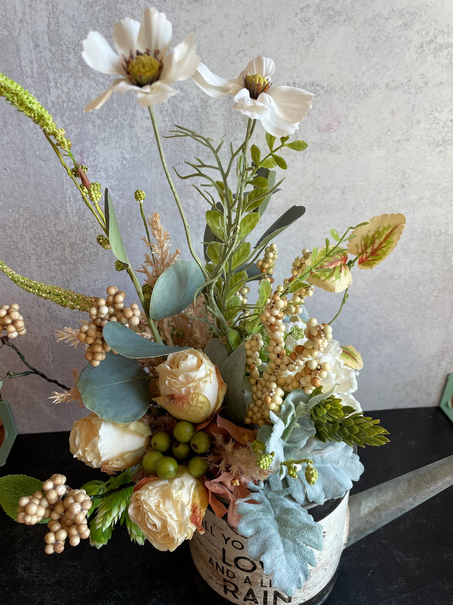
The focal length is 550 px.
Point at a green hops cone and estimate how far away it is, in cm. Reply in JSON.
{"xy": [346, 424], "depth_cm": 38.6}
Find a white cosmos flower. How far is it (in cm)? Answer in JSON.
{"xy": [260, 95], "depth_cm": 34.5}
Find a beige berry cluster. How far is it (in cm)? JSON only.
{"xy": [275, 367], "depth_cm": 40.6}
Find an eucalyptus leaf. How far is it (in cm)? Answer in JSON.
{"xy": [134, 343], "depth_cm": 38.0}
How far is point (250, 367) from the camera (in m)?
0.427
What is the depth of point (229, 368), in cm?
43.0
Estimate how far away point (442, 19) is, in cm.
53.2
